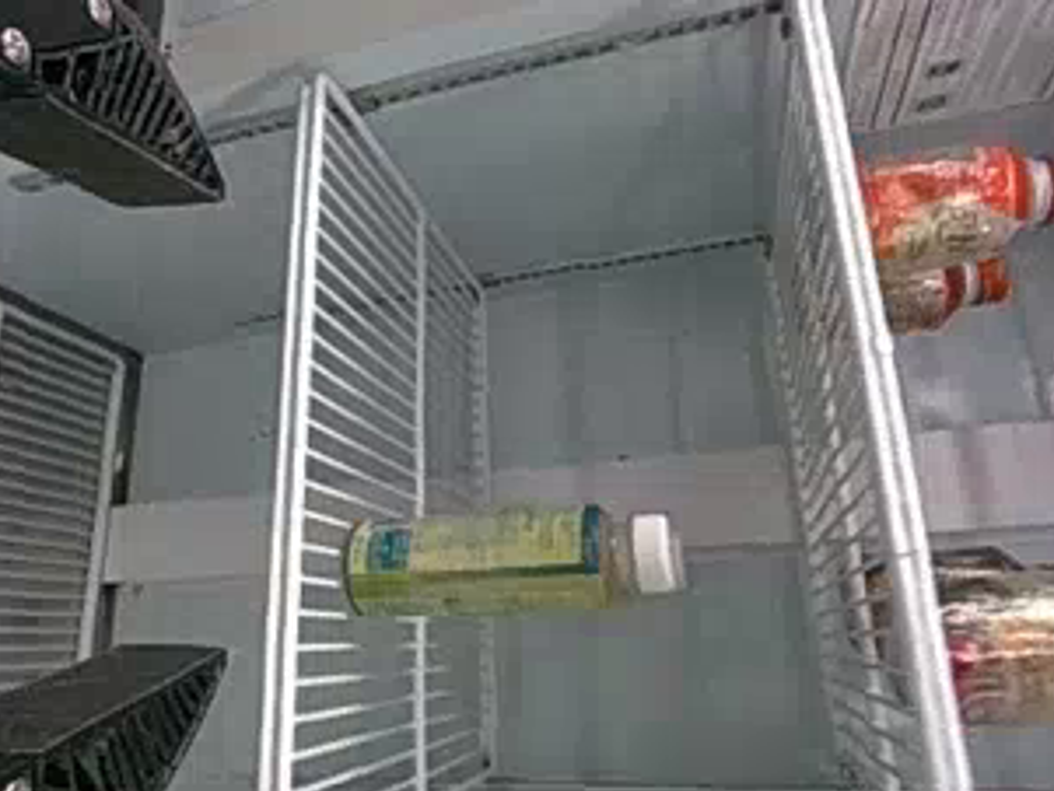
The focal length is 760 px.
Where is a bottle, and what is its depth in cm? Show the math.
Position in the image: (509, 561)
Endpoints: (344, 572), (679, 549)
Size in pixels = sqrt((679 - 344)^2 + (572 - 549)^2) = 336 px
True size: about 19.2 cm
Distance from the camera = focal length * true size / size in pixels = 760 * 19.2 / 336 = 43.4 cm
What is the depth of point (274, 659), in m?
0.367
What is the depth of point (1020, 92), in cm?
51.6
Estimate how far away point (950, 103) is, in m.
0.526
